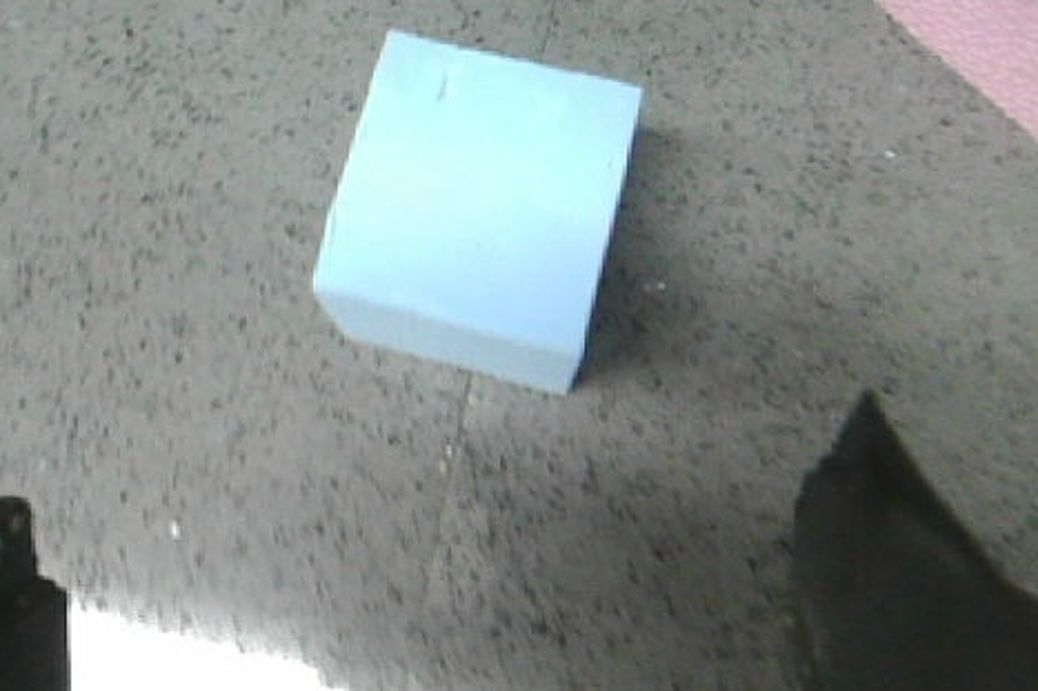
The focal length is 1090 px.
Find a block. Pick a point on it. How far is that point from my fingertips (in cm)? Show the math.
Where the fingertips would meet: pixel (425, 570), depth: about 11.7 cm
Block: pixel (485, 167), depth: about 23.7 cm
Forward = object depth - fingertip depth = 23.7 - 11.7 = 12.0 cm
Right of the fingertips: about 1.6 cm
Down from the fingertips: about -5.4 cm
Total distance = sqrt(forward^2 + right^2 + down^2) = sqrt(12.0^2 + 1.6^2 + (-5.4)^2) = 13.3 cm
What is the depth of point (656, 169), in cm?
29.5
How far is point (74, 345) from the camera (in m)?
0.293
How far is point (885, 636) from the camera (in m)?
0.095
